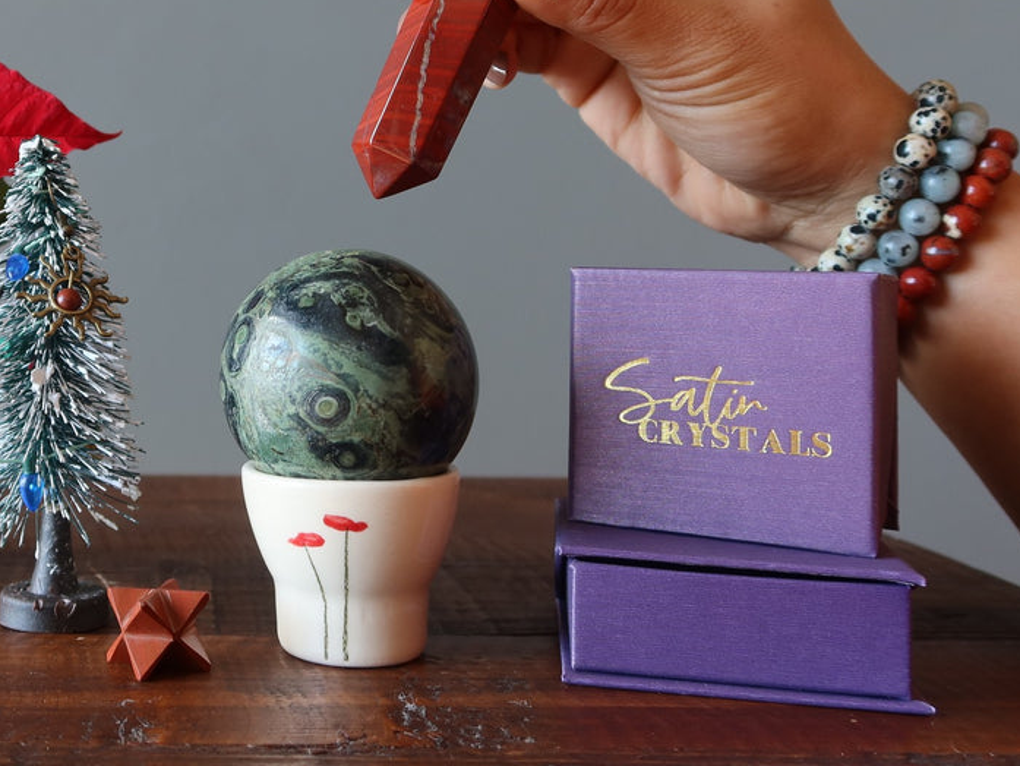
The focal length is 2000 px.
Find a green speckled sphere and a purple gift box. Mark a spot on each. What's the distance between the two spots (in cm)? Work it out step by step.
Green speckled sphere: at (349, 371), depth ≈ 51.5 cm
Purple gift box: at (733, 620), depth ≈ 50.3 cm
Offset across the image ≈ 11.5 cm
Depth offset = 51.5 − 50.3 = 1.2 cm
Straight-line distance = √(offset across the image² + depth offset²) = √(11.5² + 1.2²) = 11.6 cm
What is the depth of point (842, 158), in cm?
66.1
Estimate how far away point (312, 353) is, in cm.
51.8
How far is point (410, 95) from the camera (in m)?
0.532
